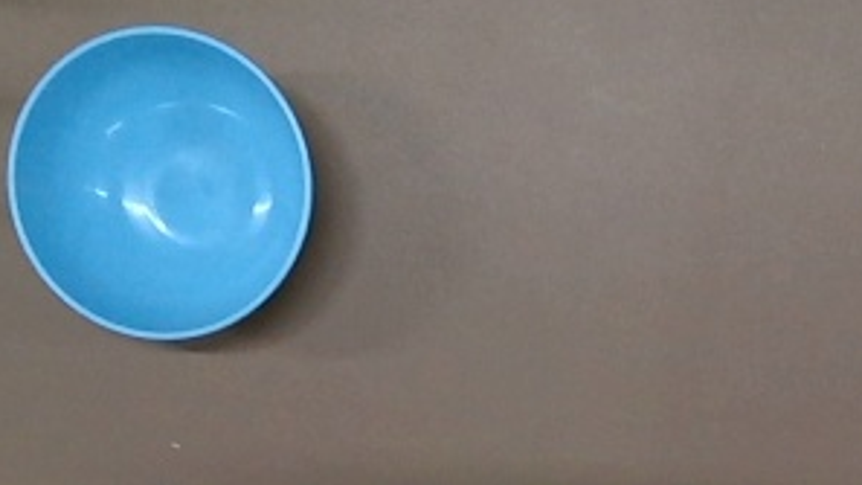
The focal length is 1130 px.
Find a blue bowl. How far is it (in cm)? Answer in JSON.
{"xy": [158, 175], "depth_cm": 52.5}
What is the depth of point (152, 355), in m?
0.548
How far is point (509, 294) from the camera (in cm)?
53.9
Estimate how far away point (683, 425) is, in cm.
54.4
